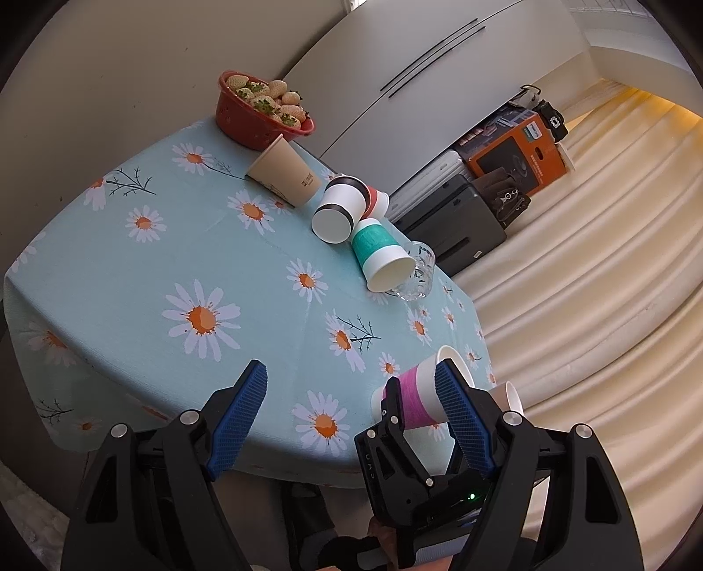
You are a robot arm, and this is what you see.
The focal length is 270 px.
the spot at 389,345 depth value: 14 in
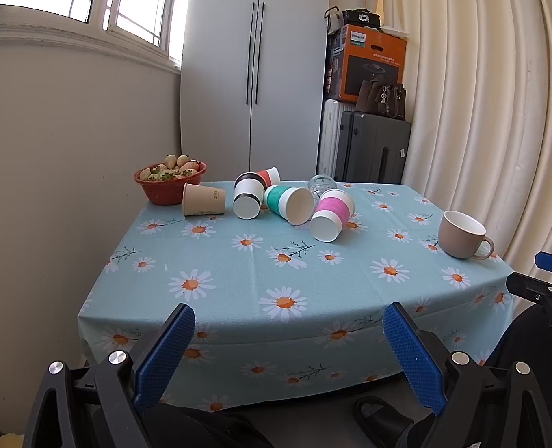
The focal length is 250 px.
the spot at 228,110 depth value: 64 in
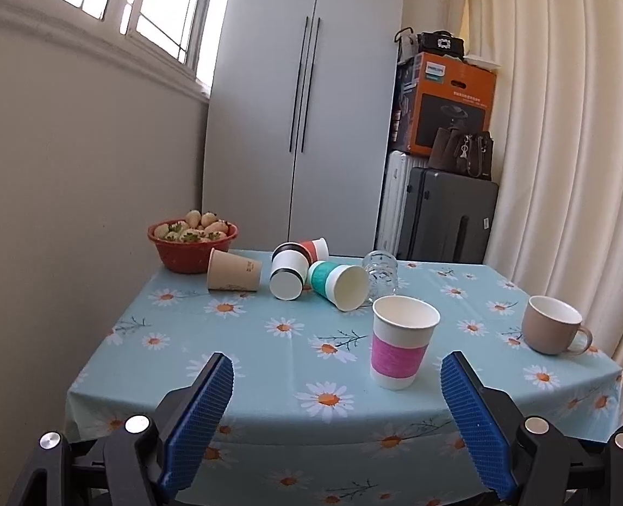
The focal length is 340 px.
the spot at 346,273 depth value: 20 in
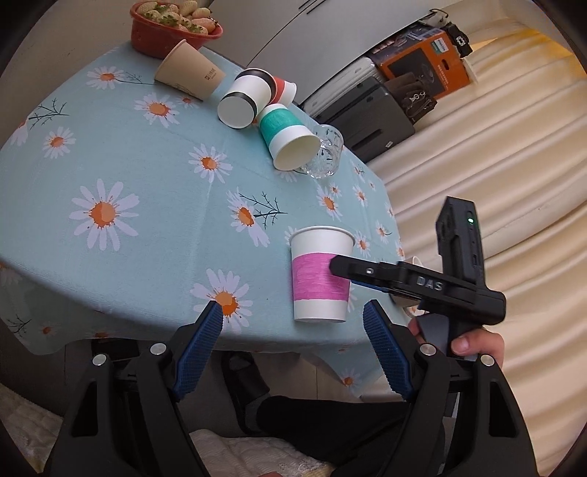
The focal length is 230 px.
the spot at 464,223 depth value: 6 in
